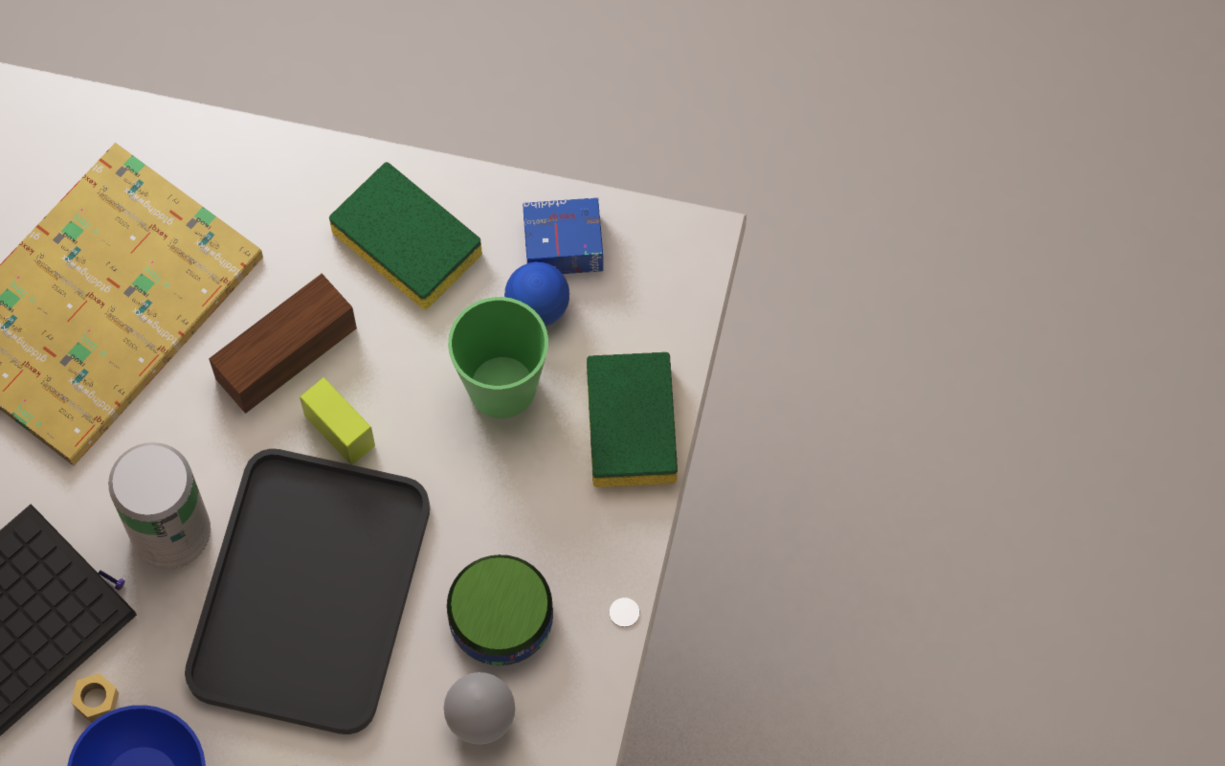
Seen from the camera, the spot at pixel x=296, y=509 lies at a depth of 2.44 m.
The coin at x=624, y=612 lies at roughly 2.41 m from the camera.
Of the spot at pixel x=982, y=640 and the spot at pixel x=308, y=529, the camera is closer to the spot at pixel x=308, y=529.
